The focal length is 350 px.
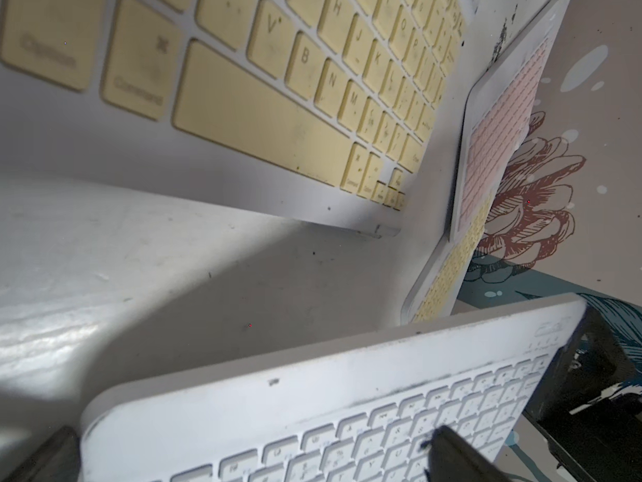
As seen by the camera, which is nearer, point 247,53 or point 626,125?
point 247,53

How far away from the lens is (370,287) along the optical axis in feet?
0.831

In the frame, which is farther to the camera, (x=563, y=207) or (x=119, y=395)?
(x=563, y=207)

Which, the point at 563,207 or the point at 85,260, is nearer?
the point at 85,260

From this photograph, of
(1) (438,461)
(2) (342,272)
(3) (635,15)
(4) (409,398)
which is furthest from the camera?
(3) (635,15)

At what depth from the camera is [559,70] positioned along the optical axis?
2.005 ft

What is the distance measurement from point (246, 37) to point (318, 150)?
0.156ft

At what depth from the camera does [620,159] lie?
1.885 feet

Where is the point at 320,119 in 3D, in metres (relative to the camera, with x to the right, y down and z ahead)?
(-0.001, -0.038, 0.120)

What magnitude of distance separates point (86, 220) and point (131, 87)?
3.0 cm

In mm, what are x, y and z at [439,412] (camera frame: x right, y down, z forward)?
(54, 76, 179)

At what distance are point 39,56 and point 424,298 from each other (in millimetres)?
379

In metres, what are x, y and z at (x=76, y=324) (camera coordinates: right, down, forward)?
(-0.060, 0.019, 0.076)

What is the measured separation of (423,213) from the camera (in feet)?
0.991

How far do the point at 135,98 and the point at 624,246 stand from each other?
0.673m

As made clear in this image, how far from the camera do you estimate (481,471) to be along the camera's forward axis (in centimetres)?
8.4

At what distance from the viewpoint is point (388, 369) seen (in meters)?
0.139

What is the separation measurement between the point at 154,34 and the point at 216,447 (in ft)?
0.345

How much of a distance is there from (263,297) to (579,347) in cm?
21.3

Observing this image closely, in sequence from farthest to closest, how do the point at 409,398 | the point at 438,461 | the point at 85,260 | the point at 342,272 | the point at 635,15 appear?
the point at 635,15
the point at 342,272
the point at 409,398
the point at 438,461
the point at 85,260

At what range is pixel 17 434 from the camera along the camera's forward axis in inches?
2.79

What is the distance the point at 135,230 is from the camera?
0.270 feet

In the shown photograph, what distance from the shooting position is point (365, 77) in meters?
0.135
